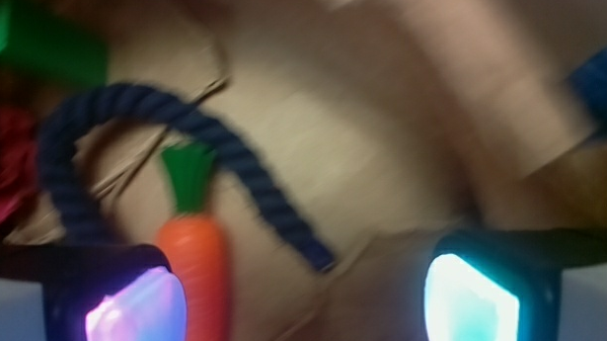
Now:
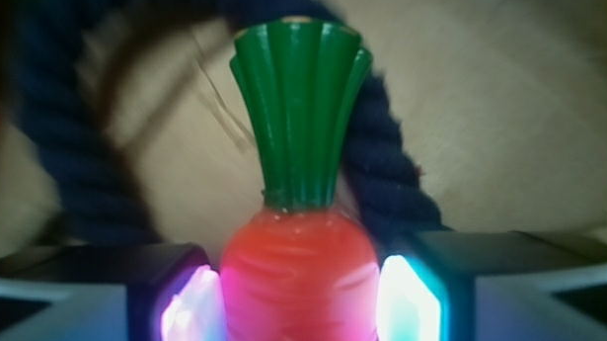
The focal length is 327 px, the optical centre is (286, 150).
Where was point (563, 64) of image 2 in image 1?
[372, 124]
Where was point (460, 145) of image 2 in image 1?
[310, 172]
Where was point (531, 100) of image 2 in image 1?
[351, 145]
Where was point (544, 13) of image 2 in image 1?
[360, 93]
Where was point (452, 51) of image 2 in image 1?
[305, 118]
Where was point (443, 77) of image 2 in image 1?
[300, 133]
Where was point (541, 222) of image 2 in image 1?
[358, 216]
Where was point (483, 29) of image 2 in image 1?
[323, 104]
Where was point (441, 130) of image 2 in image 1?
[299, 164]
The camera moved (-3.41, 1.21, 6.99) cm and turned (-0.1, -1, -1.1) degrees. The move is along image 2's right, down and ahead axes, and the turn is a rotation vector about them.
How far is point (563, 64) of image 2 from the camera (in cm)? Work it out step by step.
In image 1: (372, 124)
Lens distortion: too large to triangulate
Estimated depth ≈ 8.5 cm
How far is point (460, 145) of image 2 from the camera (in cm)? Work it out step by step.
In image 1: (310, 172)
Lens distortion: small
Corrected for the turn = (310, 172) rotated by (0.1, 1, 1.1) degrees = (315, 172)
Disparity in x = 315 - 460 = -145 px
Pixels from centre = 315 - 286 = 29 px
Depth = (focal length * move right - pixels from centre * move ahead) / disparity = (327 * (-3.41) - 29 * 6.99) / (-145) = (-1115.07 - 202.71) / (-145) = -1317.78 / (-145) = 9.1 cm
